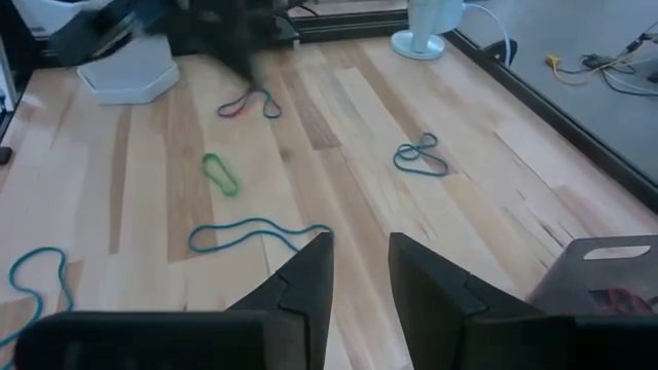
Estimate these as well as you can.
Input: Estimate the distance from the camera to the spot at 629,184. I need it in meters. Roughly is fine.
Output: 0.41
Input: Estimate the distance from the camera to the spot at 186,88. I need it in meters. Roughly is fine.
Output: 0.50
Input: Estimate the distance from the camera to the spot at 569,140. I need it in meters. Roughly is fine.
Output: 0.48
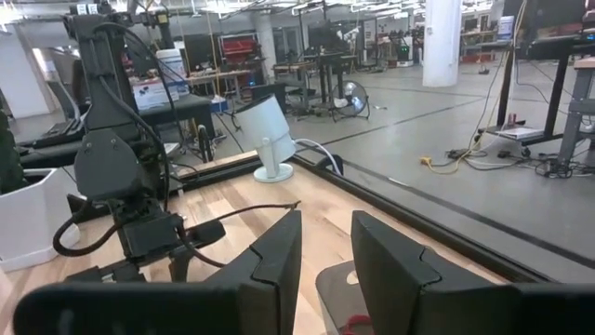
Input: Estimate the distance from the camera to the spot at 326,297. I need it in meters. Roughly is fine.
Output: 0.31
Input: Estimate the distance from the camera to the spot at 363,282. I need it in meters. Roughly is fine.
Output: 0.09
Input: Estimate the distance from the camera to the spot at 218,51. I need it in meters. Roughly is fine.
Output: 4.68
